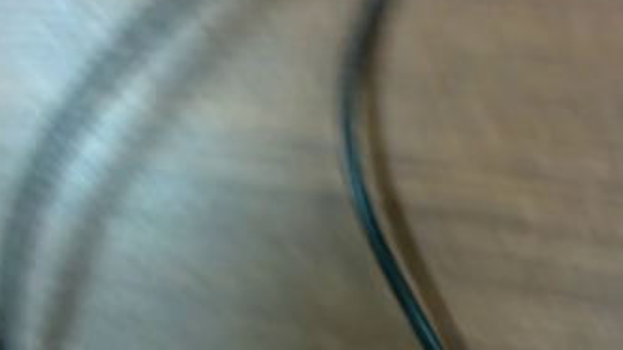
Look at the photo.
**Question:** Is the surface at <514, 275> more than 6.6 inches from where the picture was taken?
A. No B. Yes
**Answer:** A

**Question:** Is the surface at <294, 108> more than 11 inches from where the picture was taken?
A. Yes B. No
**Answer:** B

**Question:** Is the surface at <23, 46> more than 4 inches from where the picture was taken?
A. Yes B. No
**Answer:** A

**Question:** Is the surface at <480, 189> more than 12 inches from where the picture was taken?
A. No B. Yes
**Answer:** A

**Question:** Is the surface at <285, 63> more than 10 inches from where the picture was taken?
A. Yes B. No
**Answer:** B

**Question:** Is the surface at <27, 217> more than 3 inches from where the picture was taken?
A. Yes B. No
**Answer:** A

